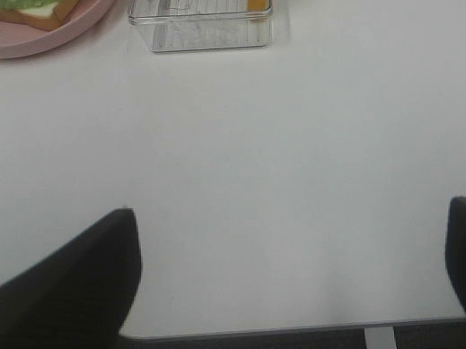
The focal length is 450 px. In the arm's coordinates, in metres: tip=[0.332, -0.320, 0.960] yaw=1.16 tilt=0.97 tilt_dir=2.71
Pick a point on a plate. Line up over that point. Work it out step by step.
Plate: at (21, 39)
Where the gripper would land: below the picture
Offset right in the picture ≈ -0.251 m
Offset up in the picture ≈ 0.280 m
Picture right, in the arm's axes = (cos(yaw), sin(yaw)) = (cos(1.16), sin(1.16)) = (0.399, 0.917)
Picture up, in the arm's axes = (-sin(yaw), cos(yaw)) = (-0.917, 0.399)
Move = offset right × picture right + offset up × picture up = -0.251 × (0.399, 0.917) + 0.280 × (-0.917, 0.399) = (-0.357, -0.118) m
New position = tip + move = (0.332, -0.320) + (-0.357, -0.118) = (-0.025, -0.438) m
Length of the move = √((-0.357)² + (-0.118)²) = 0.376 m
Already lined up (within 0.02 m)? 0.376 ≥ 0.02, so no
